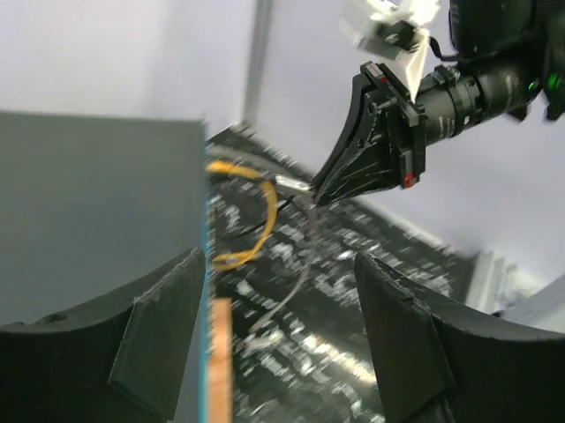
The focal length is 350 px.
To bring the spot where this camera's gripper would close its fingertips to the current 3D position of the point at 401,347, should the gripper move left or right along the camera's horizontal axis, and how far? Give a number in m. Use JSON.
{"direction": "right", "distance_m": 0.034}

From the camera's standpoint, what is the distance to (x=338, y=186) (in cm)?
33.6

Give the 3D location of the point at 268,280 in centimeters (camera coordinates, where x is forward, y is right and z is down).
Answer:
(69.2, -3.0, 13.3)

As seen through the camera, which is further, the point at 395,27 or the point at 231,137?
the point at 231,137

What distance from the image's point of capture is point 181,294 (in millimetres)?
115

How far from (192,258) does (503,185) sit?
0.802 m

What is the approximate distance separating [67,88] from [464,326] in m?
0.615

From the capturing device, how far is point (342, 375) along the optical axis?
1.968 ft

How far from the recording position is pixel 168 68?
66.8 cm

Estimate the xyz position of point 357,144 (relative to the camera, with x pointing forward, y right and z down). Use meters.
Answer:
(0.304, 0.065, -0.062)

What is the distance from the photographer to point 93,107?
573mm

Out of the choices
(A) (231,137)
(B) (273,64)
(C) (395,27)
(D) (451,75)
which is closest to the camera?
(C) (395,27)

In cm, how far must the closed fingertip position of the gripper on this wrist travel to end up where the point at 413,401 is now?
7.8

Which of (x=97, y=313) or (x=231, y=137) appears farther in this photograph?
(x=231, y=137)

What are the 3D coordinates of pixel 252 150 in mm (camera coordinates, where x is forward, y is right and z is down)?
(934, -86, -175)

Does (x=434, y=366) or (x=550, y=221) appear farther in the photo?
(x=550, y=221)

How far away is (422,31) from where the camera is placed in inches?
8.94

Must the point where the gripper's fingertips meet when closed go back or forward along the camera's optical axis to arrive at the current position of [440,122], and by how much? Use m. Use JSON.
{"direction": "forward", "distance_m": 0.135}

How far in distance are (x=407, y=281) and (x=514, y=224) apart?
0.832 metres

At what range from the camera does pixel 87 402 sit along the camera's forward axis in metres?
0.065

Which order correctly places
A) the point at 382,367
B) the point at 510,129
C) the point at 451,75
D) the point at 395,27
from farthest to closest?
the point at 510,129
the point at 451,75
the point at 395,27
the point at 382,367

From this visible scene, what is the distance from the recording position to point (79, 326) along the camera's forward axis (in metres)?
0.064

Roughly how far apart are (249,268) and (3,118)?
456mm

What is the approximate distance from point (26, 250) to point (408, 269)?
0.703 meters

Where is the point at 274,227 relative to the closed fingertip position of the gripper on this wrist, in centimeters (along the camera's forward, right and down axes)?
(63.1, -2.0, 1.0)

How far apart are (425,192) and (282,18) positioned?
54.0cm

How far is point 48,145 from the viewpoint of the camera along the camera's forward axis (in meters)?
0.382
